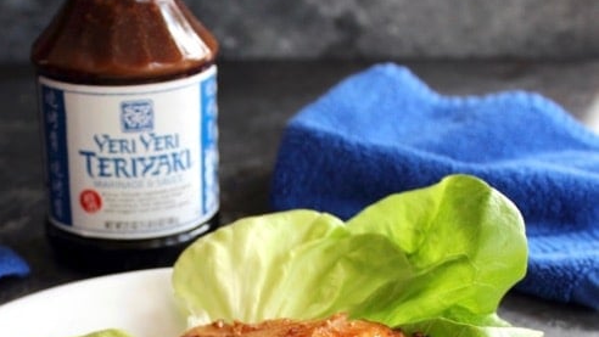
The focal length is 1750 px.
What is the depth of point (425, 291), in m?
0.69
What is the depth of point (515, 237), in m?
0.68
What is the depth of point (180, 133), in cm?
76.4
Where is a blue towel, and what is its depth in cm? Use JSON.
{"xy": [444, 142], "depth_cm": 90.8}
